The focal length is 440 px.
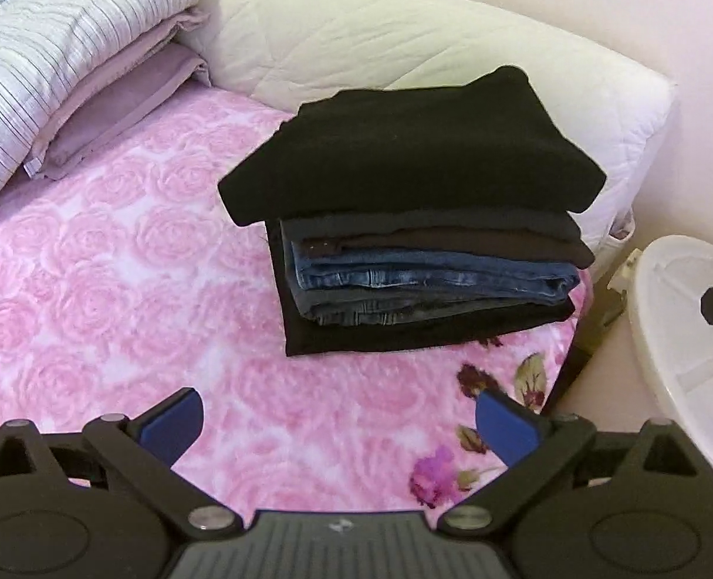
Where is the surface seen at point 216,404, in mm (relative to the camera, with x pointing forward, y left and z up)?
(460, 155, -127)

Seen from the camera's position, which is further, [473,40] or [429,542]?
[473,40]

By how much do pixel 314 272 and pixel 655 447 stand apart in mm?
359

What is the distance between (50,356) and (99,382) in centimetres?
10.3

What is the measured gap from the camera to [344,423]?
453mm

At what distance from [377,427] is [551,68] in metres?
0.52

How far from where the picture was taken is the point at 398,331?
48.5 cm

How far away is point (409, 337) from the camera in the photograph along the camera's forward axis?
1.590 ft

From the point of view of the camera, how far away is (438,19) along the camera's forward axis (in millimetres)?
556

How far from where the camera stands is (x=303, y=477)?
0.41m

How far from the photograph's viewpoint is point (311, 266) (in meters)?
0.42

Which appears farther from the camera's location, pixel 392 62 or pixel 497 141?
pixel 392 62

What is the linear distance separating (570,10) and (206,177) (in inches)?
27.24

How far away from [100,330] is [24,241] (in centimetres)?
29.6

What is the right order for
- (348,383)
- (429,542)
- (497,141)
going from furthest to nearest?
(348,383)
(497,141)
(429,542)

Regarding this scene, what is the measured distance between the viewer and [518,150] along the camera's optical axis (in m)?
0.35

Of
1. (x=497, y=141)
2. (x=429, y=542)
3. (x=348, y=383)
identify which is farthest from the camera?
(x=348, y=383)

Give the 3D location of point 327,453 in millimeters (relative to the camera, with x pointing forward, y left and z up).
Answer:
(431, 29, -169)

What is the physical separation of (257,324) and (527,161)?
14.24 inches

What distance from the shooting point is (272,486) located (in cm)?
40.4

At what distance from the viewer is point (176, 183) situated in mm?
720

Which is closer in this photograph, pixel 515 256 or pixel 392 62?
pixel 515 256

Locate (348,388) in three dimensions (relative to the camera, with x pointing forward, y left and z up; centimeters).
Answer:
(48.1, 0.8, -11.0)
